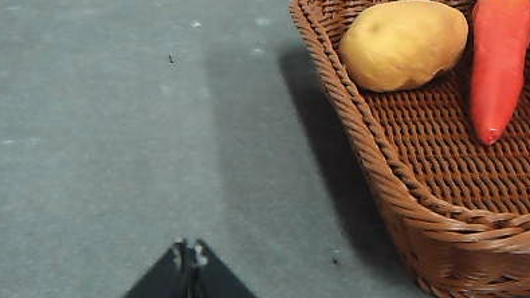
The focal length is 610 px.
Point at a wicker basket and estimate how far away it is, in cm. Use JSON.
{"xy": [503, 220], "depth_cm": 23.2}
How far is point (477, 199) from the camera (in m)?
0.333
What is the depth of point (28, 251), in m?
0.311
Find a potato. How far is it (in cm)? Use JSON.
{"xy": [399, 43], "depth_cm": 40.5}
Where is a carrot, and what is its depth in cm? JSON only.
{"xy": [503, 15], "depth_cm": 42.0}
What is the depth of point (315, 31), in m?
0.401
